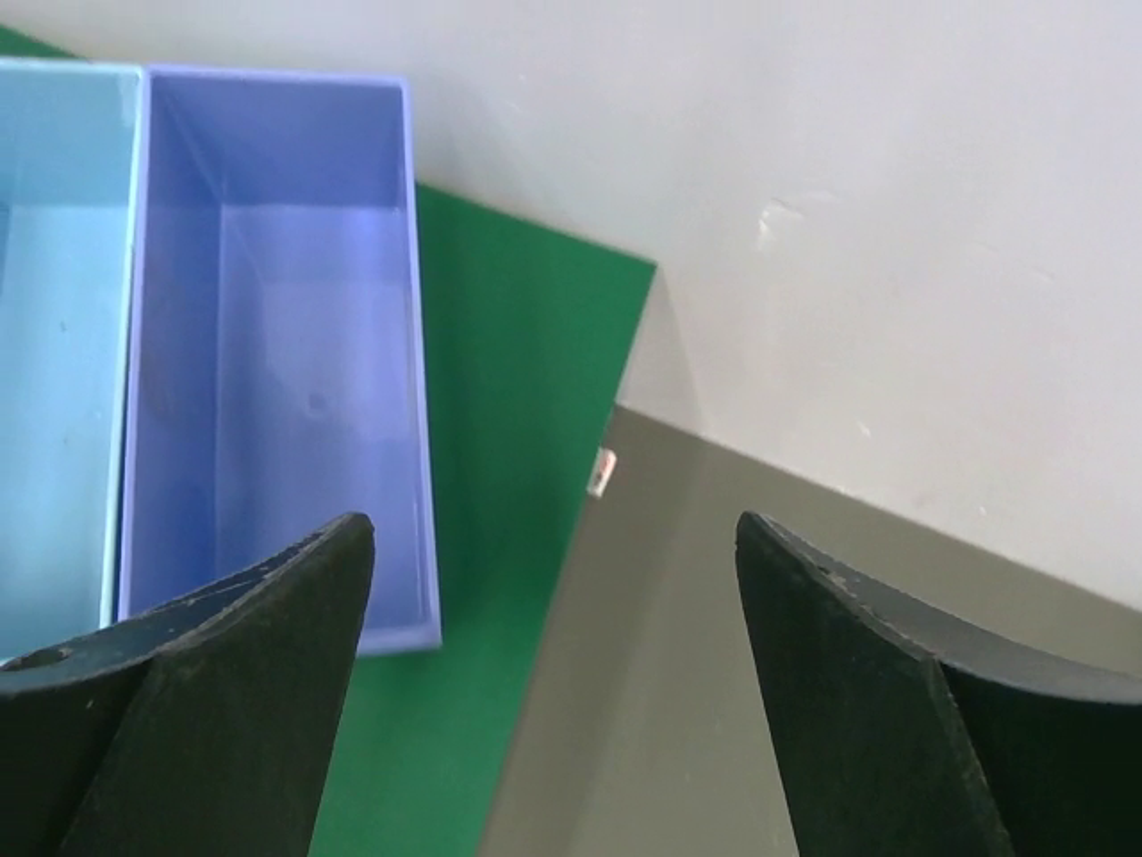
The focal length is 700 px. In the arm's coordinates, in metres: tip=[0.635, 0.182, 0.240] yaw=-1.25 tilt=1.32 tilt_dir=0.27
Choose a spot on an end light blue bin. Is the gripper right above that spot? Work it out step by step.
End light blue bin: pixel (74, 124)
Where the gripper would land: (492, 620)
Error right in the image: about -0.147 m
Error up in the image: about 0.136 m
Image right, in the arm's axes = (cos(yaw), sin(yaw)) = (cos(-1.25), sin(-1.25)) = (0.315, -0.949)
Image up, in the arm's axes = (-sin(yaw), cos(yaw)) = (0.949, 0.315)
Move = error right * image right + error up * image up = -0.147 * (0.315, -0.949) + 0.136 * (0.949, 0.315) = (0.083, 0.182) m
Target = tip + move = (0.635, 0.182) + (0.083, 0.182) = (0.718, 0.364) m
Length of the move = sqrt(0.083^2 + 0.182^2) = 0.200 m
Lined up (within 0.02 m)? 0.200 >= 0.02, so no
